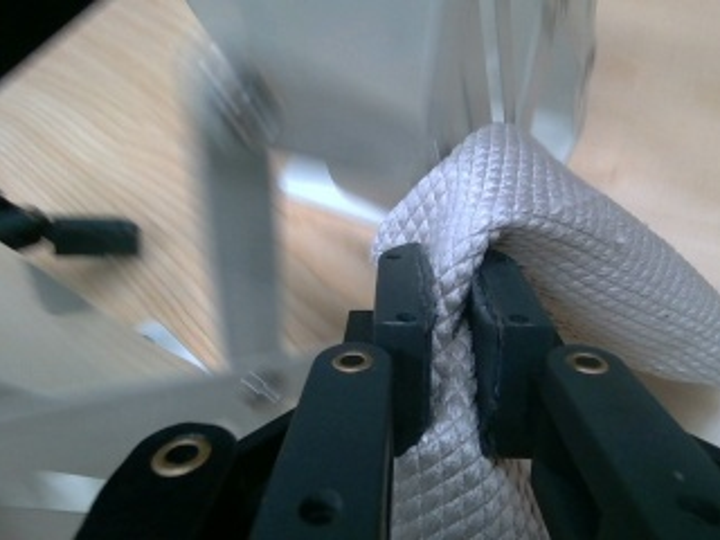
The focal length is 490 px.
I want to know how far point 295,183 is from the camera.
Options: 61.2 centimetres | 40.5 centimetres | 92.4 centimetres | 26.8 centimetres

26.8 centimetres

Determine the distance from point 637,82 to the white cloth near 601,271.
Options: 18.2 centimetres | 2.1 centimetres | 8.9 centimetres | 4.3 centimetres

18.2 centimetres

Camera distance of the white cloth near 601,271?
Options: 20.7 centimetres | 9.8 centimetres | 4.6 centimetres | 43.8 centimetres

9.8 centimetres

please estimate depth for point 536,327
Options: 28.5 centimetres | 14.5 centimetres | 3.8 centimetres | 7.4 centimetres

7.4 centimetres

